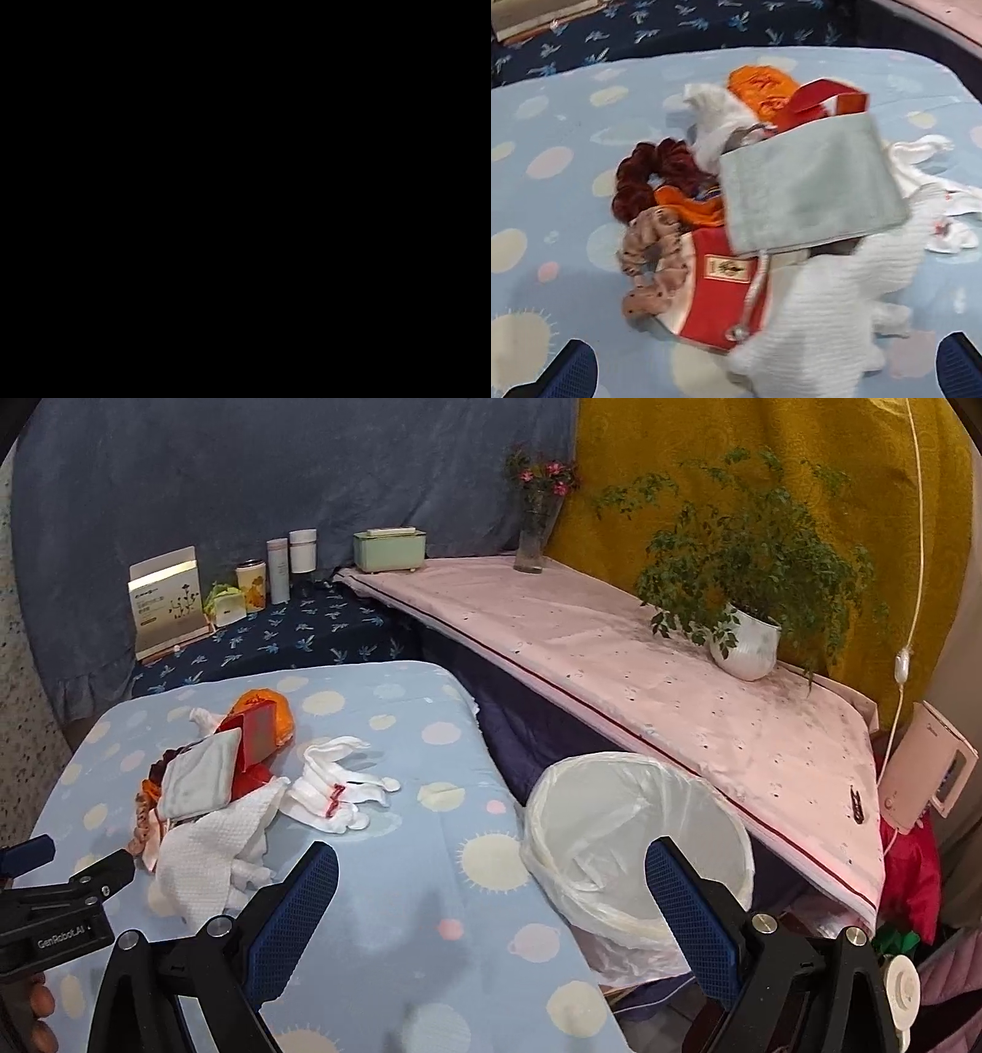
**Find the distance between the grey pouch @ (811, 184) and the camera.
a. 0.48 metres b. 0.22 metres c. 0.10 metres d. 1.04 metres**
b.

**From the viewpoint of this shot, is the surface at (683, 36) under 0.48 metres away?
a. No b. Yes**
a.

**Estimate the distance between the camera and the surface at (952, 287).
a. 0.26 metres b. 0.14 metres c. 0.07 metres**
a.

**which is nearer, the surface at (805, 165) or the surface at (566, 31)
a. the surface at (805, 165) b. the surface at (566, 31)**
a.

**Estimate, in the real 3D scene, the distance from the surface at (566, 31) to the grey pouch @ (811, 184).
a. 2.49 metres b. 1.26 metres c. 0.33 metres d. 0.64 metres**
d.

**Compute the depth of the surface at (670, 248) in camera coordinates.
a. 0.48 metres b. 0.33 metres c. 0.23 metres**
c.

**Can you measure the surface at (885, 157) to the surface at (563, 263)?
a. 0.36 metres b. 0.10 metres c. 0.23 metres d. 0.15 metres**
c.

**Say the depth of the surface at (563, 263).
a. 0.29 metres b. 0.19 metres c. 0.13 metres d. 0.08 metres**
a.

